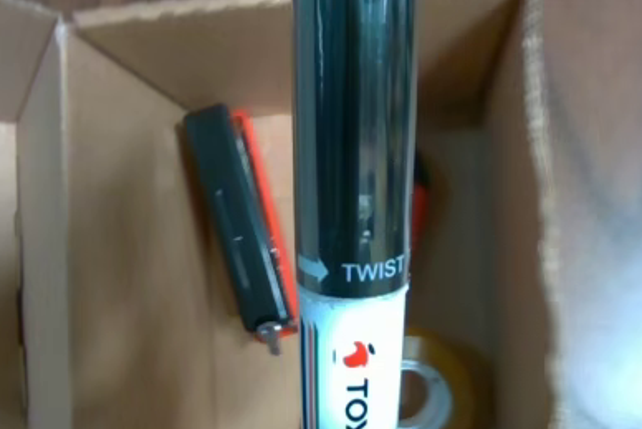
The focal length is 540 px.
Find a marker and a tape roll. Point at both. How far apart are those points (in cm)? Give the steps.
Marker: pixel (356, 72), depth: about 6.2 cm
Tape roll: pixel (444, 408), depth: about 23.2 cm
Difference across the image: about 9.0 cm
Depth difference = 23.2 - 6.2 = 17.0 cm
Straight-line distance = sqrt(difference across the image^2 + depth difference^2) = sqrt(9.0^2 + 17.0^2) = 19.2 cm
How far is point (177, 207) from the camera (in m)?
0.229
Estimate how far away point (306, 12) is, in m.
0.062
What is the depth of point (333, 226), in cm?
6.9
